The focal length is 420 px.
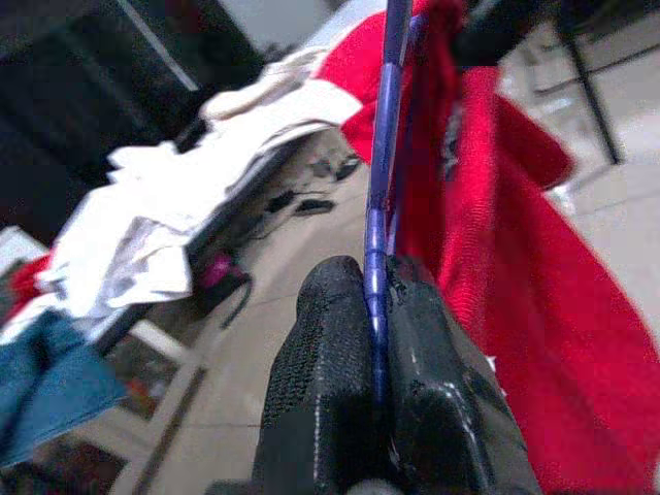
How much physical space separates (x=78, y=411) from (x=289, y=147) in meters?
0.409

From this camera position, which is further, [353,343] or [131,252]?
[131,252]

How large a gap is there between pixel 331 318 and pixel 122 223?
21.03 inches

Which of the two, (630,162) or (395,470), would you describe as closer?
(395,470)

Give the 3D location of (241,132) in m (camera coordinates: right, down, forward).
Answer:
(-0.138, -0.175, 0.633)

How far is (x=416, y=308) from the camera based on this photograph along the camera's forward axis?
0.228 ft

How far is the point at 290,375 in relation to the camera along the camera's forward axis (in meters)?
0.063

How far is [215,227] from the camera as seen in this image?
1.797ft

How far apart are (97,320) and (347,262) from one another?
0.546m

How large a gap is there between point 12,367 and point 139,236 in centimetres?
21.4

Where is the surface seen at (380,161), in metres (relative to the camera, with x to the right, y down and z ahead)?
(0.010, -0.019, 0.091)

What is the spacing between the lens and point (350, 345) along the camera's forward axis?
6.4cm

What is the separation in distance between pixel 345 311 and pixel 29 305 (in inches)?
27.73

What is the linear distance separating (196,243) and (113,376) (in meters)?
0.184

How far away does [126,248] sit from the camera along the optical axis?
0.528 metres

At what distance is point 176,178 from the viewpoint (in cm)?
61.1

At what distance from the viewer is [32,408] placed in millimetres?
463

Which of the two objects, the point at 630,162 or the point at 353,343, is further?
the point at 630,162

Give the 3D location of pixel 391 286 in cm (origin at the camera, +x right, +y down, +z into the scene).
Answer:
(1.1, 0.7, 7.9)

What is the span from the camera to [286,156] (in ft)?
1.931

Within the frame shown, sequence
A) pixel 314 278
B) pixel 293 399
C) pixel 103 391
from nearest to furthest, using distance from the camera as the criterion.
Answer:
1. pixel 293 399
2. pixel 314 278
3. pixel 103 391

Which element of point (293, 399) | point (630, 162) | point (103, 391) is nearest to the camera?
point (293, 399)

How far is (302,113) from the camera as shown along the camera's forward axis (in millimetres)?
575
